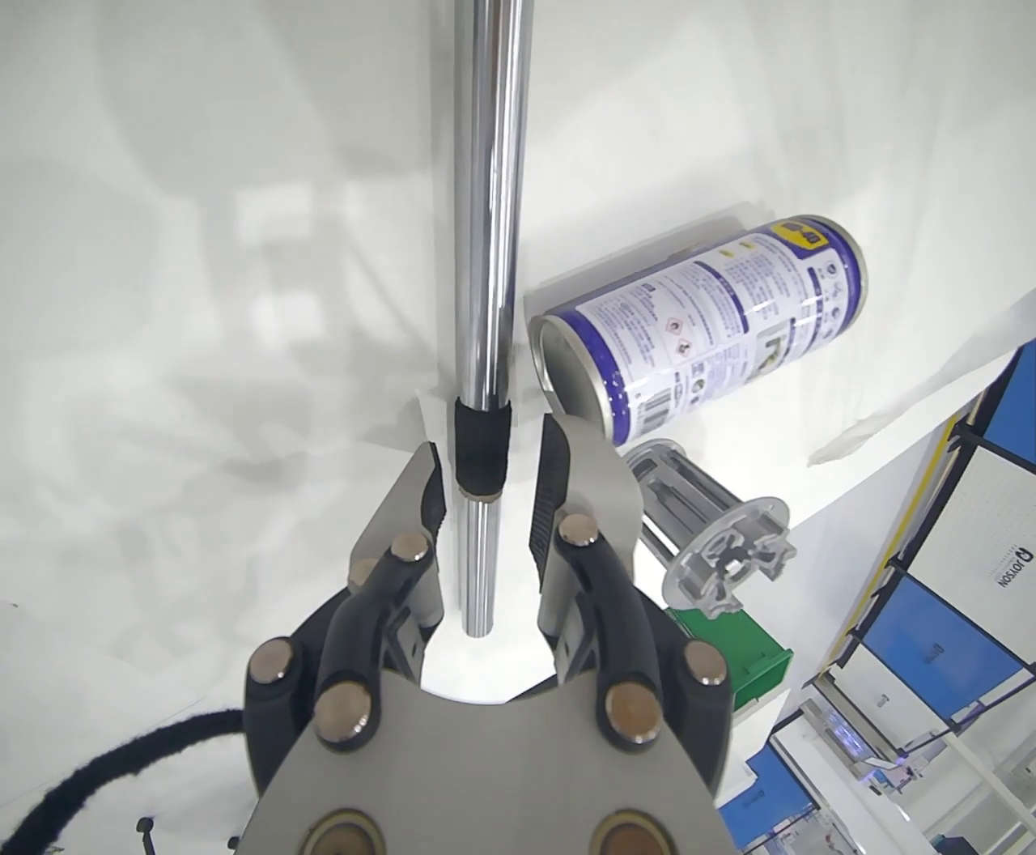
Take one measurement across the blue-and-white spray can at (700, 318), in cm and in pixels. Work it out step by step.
True size ≈ 4.3 cm
Edge pixels: (674, 259), (733, 389)
Apparent size = √((733 − 674)² + (389 − 259)²) = 143 px
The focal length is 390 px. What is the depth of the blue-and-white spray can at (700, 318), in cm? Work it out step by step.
Depth = focal length × true size / apparent size = 390 × 4.3 / 143 = 11.7 cm
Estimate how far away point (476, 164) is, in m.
0.092
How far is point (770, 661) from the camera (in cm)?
108.7
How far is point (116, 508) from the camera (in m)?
0.116
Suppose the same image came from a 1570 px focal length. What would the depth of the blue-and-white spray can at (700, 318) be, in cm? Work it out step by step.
Depth = focal length × true size / apparent size = 1570 × 4.3 / 143 = 47.2 cm
